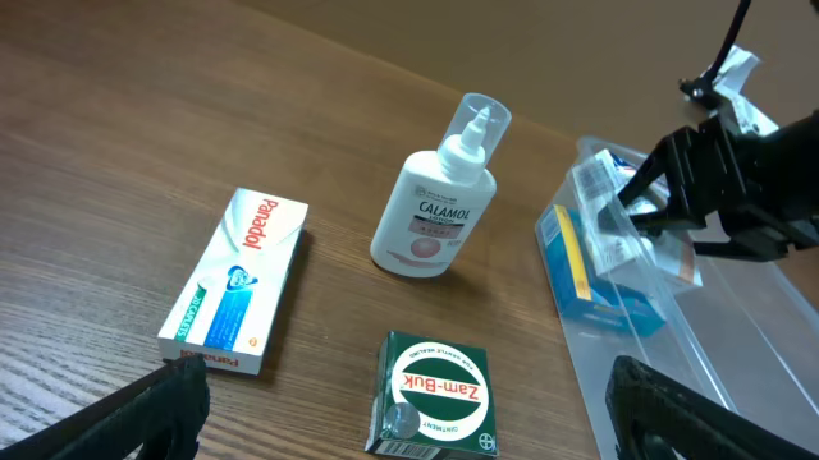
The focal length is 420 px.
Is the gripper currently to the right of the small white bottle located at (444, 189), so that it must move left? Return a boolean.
false
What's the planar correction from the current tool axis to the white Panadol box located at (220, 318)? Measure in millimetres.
It's 99 millimetres to the left and 64 millimetres down.
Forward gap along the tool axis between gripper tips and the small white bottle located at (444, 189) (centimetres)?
Something like 17 centimetres.
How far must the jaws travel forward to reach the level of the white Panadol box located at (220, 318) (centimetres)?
10 centimetres in the pointing direction.
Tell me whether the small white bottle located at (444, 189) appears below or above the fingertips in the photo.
The small white bottle located at (444, 189) appears above the fingertips in the photo.
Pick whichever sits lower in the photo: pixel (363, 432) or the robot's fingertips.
Pixel (363, 432) is lower in the photo.
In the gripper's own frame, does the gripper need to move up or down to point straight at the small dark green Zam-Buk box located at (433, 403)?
It's down in the gripper's frame.
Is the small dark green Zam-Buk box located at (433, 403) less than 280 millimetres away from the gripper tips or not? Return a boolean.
true
